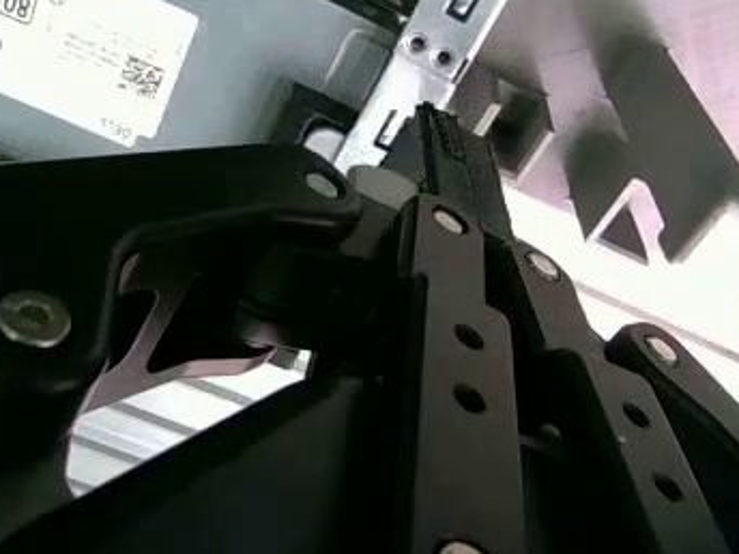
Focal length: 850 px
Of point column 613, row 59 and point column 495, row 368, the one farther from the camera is point column 613, row 59.
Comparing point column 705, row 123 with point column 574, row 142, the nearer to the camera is point column 705, row 123.
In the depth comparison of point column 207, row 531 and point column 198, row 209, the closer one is point column 207, row 531.
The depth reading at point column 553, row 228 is 42.1 cm.
